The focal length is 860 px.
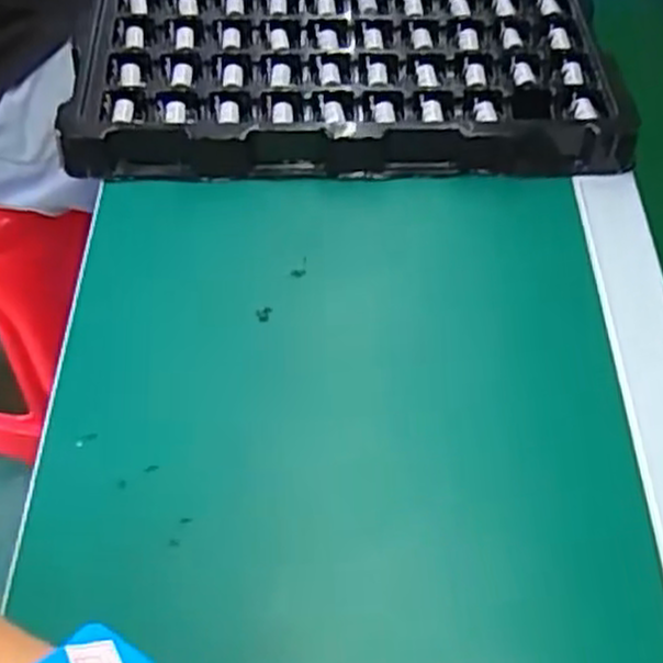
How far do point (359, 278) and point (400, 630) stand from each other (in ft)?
0.652

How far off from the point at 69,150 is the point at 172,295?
113 mm

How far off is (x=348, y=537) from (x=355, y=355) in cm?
10.5

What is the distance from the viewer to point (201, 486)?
42.5cm

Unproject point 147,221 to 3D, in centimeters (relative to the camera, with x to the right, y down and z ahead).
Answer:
(-11.0, -6.7, 51.8)

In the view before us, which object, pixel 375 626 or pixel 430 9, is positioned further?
pixel 430 9

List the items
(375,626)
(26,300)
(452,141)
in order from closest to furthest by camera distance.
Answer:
1. (375,626)
2. (452,141)
3. (26,300)

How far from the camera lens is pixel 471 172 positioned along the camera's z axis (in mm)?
538

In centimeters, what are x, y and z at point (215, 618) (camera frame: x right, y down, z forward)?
(-5.0, 12.4, 38.9)

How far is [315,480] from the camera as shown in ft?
1.420

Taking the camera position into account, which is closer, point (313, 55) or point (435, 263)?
point (435, 263)

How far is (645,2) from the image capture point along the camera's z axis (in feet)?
2.460

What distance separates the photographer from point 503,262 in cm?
51.0

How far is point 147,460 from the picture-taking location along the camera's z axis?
16.98 inches

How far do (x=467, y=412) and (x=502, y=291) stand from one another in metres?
0.081

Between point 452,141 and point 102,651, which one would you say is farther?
point 452,141

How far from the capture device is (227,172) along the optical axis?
1.741 ft

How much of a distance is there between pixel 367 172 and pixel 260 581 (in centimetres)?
25.7

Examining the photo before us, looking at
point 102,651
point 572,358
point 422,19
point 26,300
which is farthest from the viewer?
point 26,300

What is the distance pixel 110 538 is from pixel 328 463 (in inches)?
4.28

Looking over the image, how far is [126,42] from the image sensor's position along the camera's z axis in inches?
22.40

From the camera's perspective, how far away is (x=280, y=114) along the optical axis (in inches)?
21.40

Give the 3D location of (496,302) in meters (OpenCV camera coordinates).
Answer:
(0.096, -0.017, 0.500)
